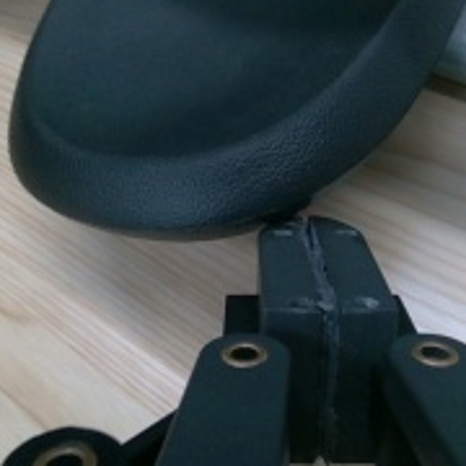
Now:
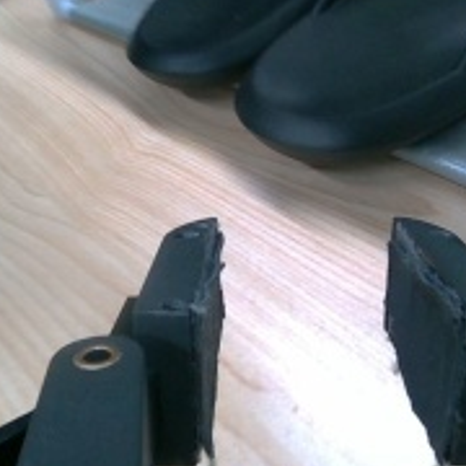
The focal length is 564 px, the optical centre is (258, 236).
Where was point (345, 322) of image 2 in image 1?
hidden
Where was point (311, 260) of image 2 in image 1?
hidden
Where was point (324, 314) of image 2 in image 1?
hidden
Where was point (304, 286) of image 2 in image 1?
hidden
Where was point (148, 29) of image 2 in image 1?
out of view
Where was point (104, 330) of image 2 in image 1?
out of view
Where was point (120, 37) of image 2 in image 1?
out of view
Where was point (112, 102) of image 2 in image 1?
out of view
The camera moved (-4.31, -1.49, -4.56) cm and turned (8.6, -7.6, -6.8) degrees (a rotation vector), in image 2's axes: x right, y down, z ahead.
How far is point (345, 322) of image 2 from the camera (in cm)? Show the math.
In image 1: hidden, so can't triangulate
Estimated depth ≈ 19.5 cm
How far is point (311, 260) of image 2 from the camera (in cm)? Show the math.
In image 1: hidden, so can't triangulate
Estimated depth ≈ 21.5 cm
